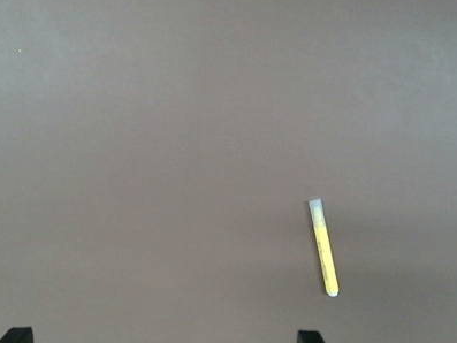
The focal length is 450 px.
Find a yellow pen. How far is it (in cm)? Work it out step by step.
Pixel: (315, 205)
Edges: (314, 199), (333, 296)
Apparent span = sqrt((333 - 314)**2 + (296 - 199)**2) = 99 px
Physical span ~ 13.3 cm
Distance = focal length * physical span / apparent span = 450 * 13.3 / 99 = 60.5 cm
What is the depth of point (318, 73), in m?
0.551
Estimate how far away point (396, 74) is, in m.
0.553
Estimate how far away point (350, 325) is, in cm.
59.7
